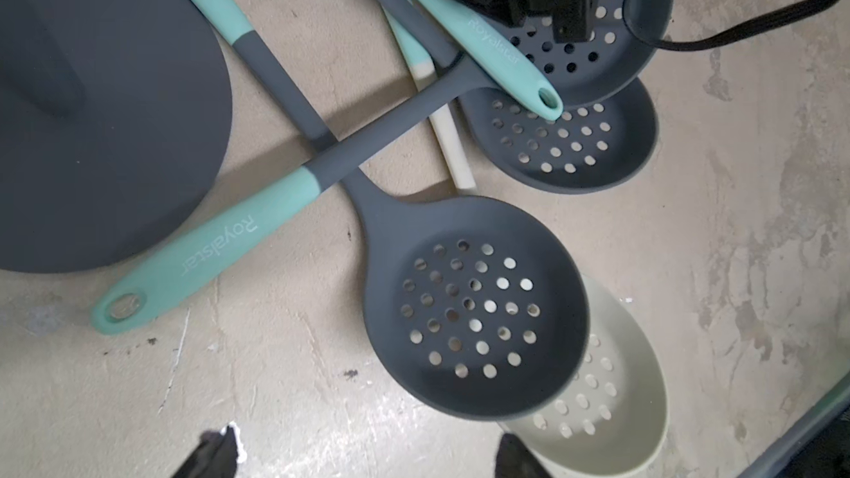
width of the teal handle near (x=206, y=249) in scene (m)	0.020
